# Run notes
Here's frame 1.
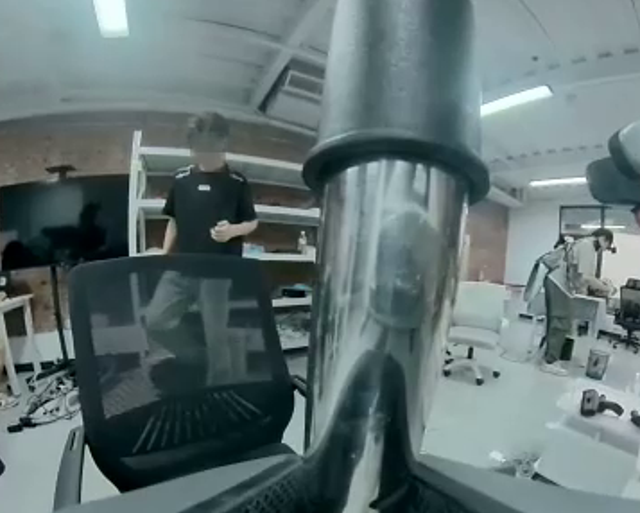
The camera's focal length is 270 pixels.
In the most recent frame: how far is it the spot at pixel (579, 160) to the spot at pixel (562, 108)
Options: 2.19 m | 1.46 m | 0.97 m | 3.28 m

1.46 m

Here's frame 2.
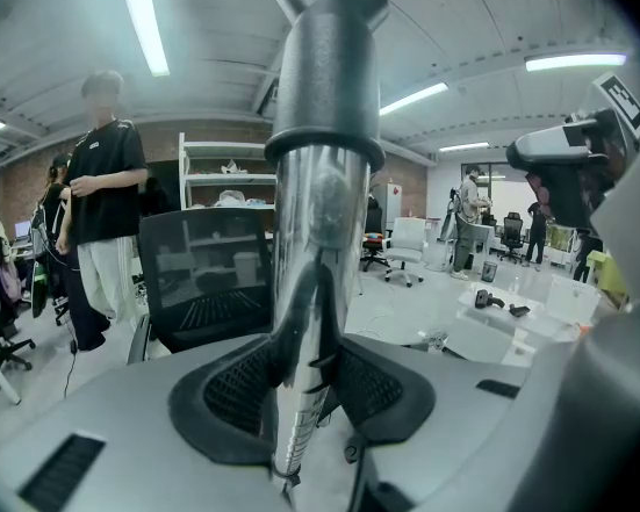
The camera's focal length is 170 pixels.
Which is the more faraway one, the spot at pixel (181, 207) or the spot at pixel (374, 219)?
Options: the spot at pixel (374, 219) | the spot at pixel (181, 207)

the spot at pixel (374, 219)

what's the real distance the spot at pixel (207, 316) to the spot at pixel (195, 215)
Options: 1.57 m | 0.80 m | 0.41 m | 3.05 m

0.41 m

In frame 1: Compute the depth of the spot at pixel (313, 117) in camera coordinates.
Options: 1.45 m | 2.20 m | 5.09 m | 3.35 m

3.35 m

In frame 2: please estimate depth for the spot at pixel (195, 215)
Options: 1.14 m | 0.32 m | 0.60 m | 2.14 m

0.60 m

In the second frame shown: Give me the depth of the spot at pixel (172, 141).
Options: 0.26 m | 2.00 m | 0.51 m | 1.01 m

2.00 m

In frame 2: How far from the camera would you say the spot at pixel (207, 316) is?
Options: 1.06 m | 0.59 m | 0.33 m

0.59 m

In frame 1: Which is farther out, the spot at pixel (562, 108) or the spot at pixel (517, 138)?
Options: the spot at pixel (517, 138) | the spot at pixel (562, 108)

the spot at pixel (517, 138)

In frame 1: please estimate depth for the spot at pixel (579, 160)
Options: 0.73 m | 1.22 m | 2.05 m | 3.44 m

3.44 m

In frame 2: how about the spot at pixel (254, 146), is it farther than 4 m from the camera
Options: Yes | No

No

